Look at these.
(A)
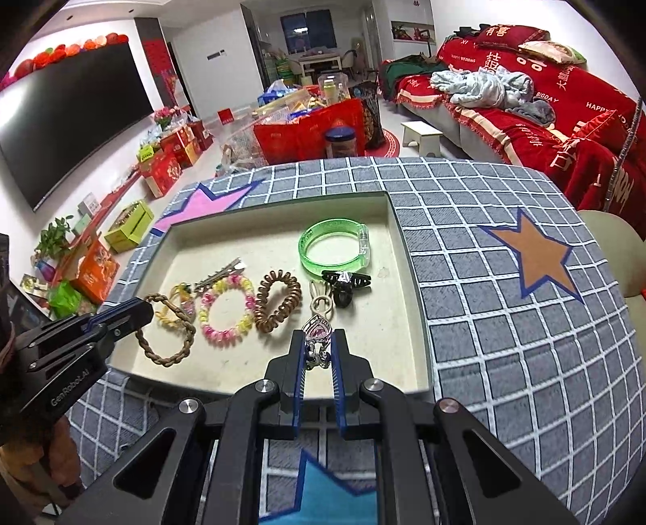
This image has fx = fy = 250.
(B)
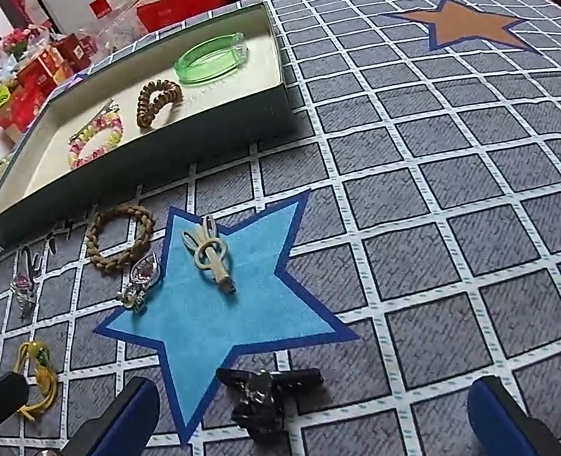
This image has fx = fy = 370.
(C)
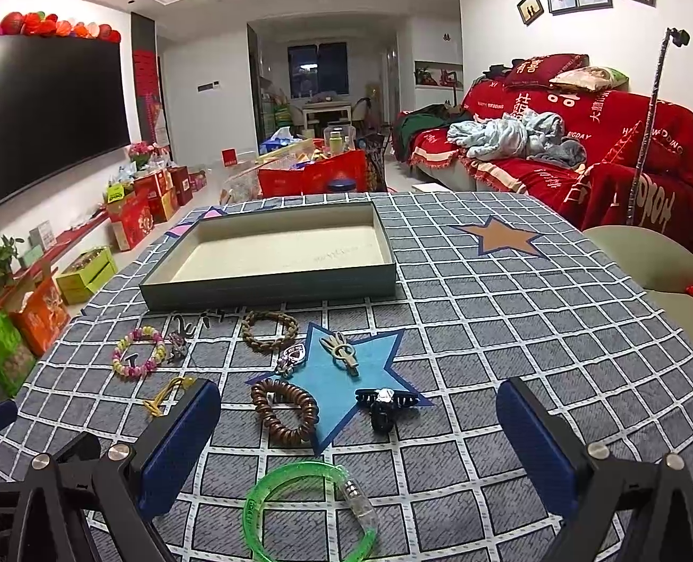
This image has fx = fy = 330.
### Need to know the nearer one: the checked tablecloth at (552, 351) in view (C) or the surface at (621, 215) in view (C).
That would be the checked tablecloth at (552, 351) in view (C).

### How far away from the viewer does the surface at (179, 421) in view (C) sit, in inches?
3.1 inches.

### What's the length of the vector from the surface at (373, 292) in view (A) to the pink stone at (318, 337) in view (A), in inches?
About 4.1 inches apart.

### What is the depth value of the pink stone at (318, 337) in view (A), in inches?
5.1 inches from the camera.

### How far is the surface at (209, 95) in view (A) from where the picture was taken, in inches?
Depth: 129.6 inches.

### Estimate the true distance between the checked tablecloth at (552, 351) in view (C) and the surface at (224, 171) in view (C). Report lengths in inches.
44.2 inches or so.

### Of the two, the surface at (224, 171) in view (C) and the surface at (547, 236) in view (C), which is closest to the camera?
The surface at (547, 236) in view (C) is nearer the lens.

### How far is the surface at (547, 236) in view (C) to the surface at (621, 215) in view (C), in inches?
Approximately 21.3 inches.

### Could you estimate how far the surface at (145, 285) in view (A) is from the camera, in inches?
Roughly 9.9 inches.

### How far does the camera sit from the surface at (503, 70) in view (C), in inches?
It's 84.9 inches away.

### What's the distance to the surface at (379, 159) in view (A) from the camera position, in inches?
14.6 inches from the camera.

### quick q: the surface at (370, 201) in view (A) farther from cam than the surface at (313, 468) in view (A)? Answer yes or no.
Yes.

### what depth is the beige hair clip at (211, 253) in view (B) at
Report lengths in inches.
It's about 7.3 inches away.

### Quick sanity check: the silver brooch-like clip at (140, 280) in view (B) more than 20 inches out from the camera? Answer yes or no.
No.

